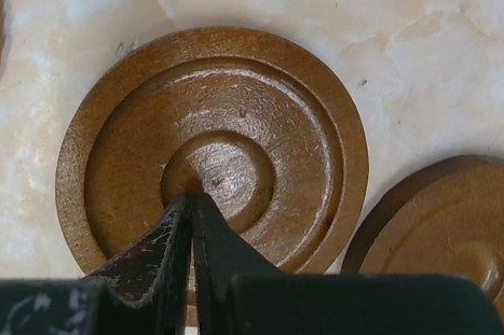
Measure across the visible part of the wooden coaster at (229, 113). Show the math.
True size ≈ 10.6 cm
Opposite edges: (60, 150), (366, 150)
Apparent size = 366 - 60 = 306 px
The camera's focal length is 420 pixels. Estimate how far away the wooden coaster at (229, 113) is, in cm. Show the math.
Distance from the camera = focal length · true size / apparent size = 420 · 10.6 / 306 = 14.5 cm
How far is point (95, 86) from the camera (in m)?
0.13
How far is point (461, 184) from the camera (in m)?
0.16
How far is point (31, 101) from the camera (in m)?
0.14
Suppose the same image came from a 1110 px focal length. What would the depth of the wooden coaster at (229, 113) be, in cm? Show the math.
Distance from the camera = focal length · true size / apparent size = 1110 · 10.6 / 306 = 38.5 cm
